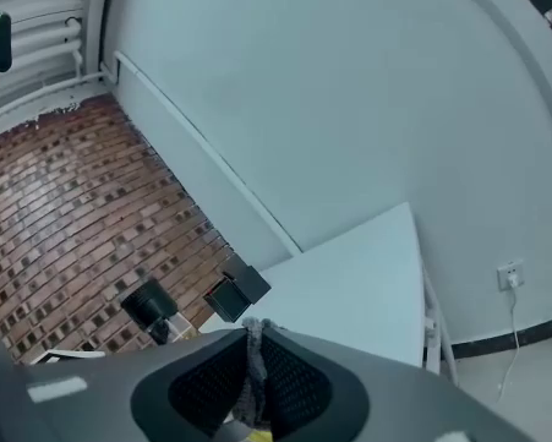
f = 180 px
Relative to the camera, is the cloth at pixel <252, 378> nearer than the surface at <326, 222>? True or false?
True.
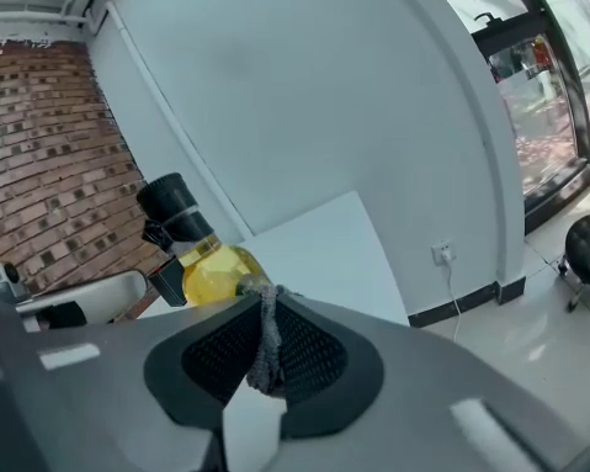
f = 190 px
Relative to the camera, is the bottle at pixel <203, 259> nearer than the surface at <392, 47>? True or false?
True.
